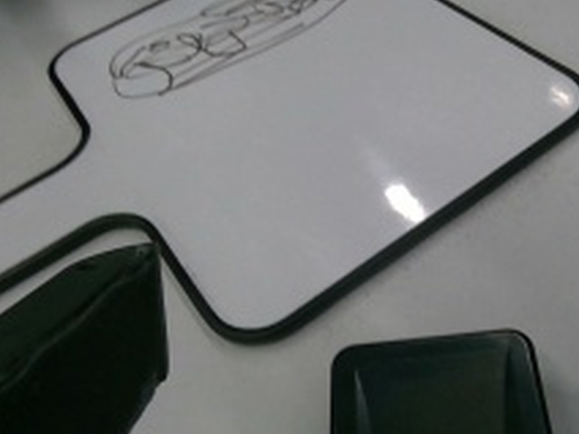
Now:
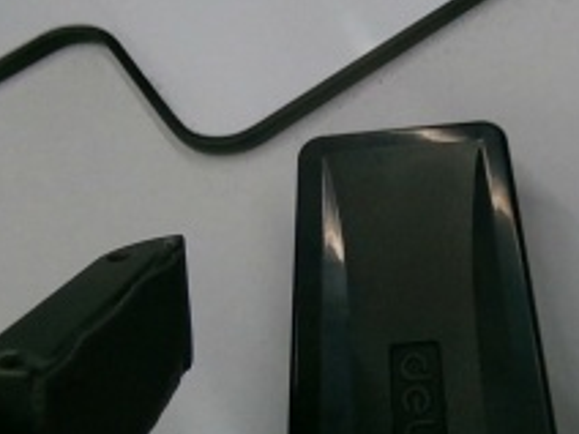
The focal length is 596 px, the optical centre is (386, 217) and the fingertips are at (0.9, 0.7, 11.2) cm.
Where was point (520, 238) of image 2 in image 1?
[547, 428]
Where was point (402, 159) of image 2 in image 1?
[432, 367]
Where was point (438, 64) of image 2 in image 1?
[460, 249]
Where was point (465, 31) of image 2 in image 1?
[485, 216]
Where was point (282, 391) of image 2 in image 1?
out of view
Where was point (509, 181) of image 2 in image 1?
[536, 380]
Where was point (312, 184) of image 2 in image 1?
[346, 392]
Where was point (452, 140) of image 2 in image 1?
[479, 347]
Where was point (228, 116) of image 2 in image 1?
[261, 306]
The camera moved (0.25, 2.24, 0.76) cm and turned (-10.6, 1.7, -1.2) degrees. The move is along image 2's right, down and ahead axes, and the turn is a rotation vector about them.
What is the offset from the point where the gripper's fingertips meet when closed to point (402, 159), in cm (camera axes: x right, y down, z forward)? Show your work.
In image 1: (432, 367)
Lens distortion: small
With the camera's turn undone = (432, 367) rotated by (10.6, -1.7, 1.2) degrees = (411, 254)
Shift in y = 254 − 159 = 95 px
Pixels from centre = 254 − 217 = 37 px
Depth = (focal length × move down − pixels from centre × move ahead) ÷ shift = (596 × 2.24 − 37 × 0.76) ÷ 95 = (1335.04 − 28.12) ÷ 95 = 1306.92 ÷ 95 = 13.8 cm
Right of the camera = (x − centre x) × depth ÷ focal length = (402 − 386) × 13.8 ÷ 596 = 0.4 cm
Down from the camera = (y − centre y) × depth ÷ focal length = (159 − 217) × 13.8 ÷ 596 = -1.3 cm
From the fingertips = (right, down, depth) − fingertips = (0.4, -1.3, 13.8) − (0.9, 0.7, 11.2) = (-0.5, -2.0, 2.6) cm
Between the fingers? no
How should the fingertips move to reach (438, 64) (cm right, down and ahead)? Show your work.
In image 1: (460, 249)
Lens distortion: small
With the camera's turn undone = (460, 249) rotated by (10.6, -1.7, 1.2) degrees = (443, 140)
Shift in y = 140 − 64 = 76 px
Pixels from centre = 140 − 217 = -77 px
Depth = (focal length × move down − pixels from centre × move ahead) ÷ shift = (596 × 2.24 − (-77) × 0.76) ÷ 76 = (1335.04 − (-58.52)) ÷ 76 = 1393.56 ÷ 76 = 18.3 cm
Right of the camera = (x − centre x) × depth ÷ focal length = (438 − 386) × 18.3 ÷ 596 = 1.6 cm
Down from the camera = (y − centre y) × depth ÷ focal length = (64 − 217) × 18.3 ÷ 596 = -4.7 cm
From the fingertips = (right, down, depth) − fingertips = (1.6, -4.7, 18.3) − (0.9, 0.7, 11.2) = (0.7, -5.4, 7.1) cm
Between the fingers? no
